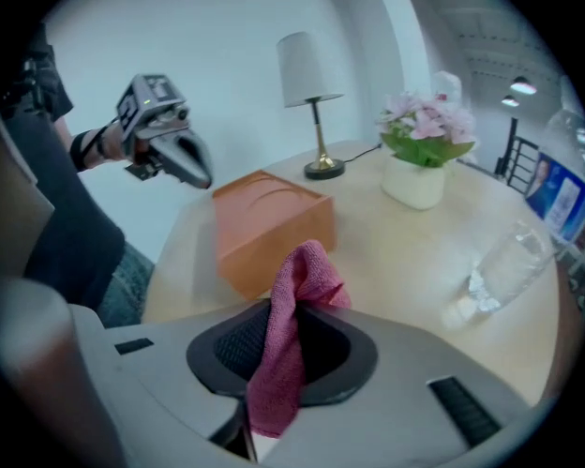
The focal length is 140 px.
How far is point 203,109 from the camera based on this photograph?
0.404 m

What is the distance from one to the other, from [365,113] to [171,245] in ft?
4.068

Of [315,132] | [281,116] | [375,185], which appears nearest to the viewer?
[375,185]

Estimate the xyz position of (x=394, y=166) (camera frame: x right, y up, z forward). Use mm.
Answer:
(196, 128, 222)

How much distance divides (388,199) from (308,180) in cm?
22.8

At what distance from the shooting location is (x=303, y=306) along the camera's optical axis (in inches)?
3.69

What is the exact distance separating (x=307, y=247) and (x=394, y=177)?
25.2 centimetres

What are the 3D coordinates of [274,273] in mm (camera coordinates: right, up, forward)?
(-22, -48, 166)

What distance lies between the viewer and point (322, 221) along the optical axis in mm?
164

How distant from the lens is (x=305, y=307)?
0.091 m

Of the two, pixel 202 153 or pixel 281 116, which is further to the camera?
pixel 281 116

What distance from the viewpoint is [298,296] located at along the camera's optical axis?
103 mm

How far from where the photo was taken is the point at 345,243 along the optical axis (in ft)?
0.680

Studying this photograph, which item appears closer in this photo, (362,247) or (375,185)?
(362,247)

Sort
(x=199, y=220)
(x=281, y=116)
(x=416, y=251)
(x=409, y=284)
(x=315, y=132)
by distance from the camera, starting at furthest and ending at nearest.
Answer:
(x=315, y=132) > (x=281, y=116) > (x=199, y=220) > (x=416, y=251) > (x=409, y=284)

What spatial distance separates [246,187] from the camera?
0.919 feet

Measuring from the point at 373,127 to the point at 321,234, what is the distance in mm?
1118

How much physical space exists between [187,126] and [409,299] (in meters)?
0.391

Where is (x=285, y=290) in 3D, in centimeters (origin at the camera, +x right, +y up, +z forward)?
(-0.5, -4.2, 10.1)

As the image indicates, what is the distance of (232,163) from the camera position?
585 millimetres

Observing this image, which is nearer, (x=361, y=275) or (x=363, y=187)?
(x=361, y=275)

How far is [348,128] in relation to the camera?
2.381 ft

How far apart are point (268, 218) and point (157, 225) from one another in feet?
2.504
